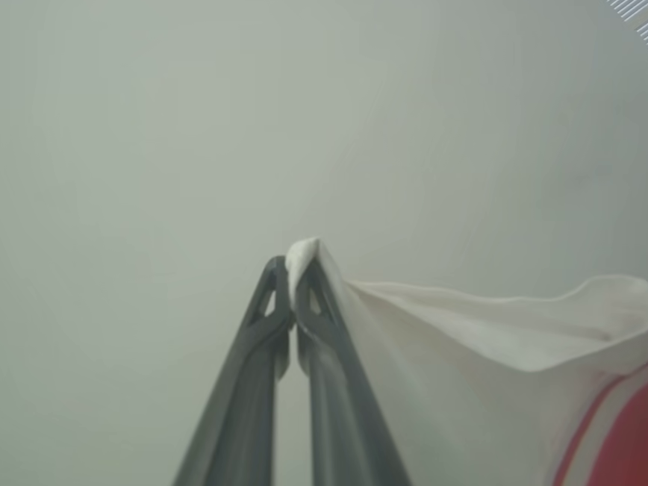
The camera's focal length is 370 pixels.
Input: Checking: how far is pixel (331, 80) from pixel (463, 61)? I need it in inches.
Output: The distance is about 8.7 inches.
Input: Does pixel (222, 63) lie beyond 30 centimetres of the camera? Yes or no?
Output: yes
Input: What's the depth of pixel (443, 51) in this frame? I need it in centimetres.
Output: Approximately 59.7 centimetres.
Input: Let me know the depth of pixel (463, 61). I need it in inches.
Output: Looks like 23.5 inches.
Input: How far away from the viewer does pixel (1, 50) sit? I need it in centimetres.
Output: Roughly 50.2 centimetres from the viewpoint.
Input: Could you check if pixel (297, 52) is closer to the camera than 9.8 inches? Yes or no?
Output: no
